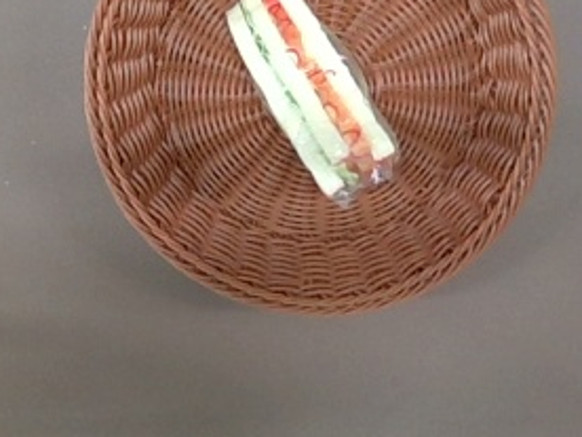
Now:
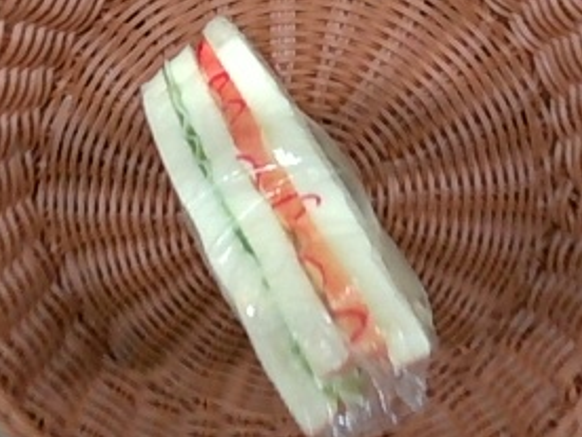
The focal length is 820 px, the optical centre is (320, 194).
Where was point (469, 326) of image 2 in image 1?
[427, 173]
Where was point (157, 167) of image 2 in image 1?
[233, 64]
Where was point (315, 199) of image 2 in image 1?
[332, 72]
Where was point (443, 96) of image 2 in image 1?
[411, 22]
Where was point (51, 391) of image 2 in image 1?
[164, 205]
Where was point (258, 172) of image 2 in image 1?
[299, 58]
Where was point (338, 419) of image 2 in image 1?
[343, 191]
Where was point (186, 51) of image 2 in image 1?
out of view
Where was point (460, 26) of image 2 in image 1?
out of view
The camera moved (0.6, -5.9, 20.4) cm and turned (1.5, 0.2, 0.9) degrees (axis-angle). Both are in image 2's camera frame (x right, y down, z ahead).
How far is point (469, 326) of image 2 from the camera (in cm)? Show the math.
Same point in image 1: (427, 173)
Lens distortion: small
Without the rotation = (427, 173) rotated by (-1.5, -0.2, -0.9) degrees = (424, 193)
Parallax in y = 193 - 326 = -133 px
Pixels from centre = 193 - 194 = -1 px
Depth = (focal length * move down - pixels from centre * move ahead) / parallax = (820 * (-5.9) - (-1) * 20.4) / (-133) = (-4838 - (-20.4)) / (-133) = -4817.6 / (-133) = 36.2 cm
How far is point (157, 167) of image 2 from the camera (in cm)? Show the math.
Same point in image 1: (233, 64)
Lens distortion: small
Without the rotation = (233, 64) rotated by (-1.5, -0.2, -0.9) degrees = (229, 87)
Parallax in y = 87 - 167 = -80 px
Pixels from centre = 87 - 194 = -107 px
Depth = (focal length * move down - pixels from centre * move ahead) / parallax = (820 * (-5.9) - (-107) * 20.4) / (-80) = (-4838 - (-2182.8)) / (-80) = -2655.2 / (-80) = 33.2 cm
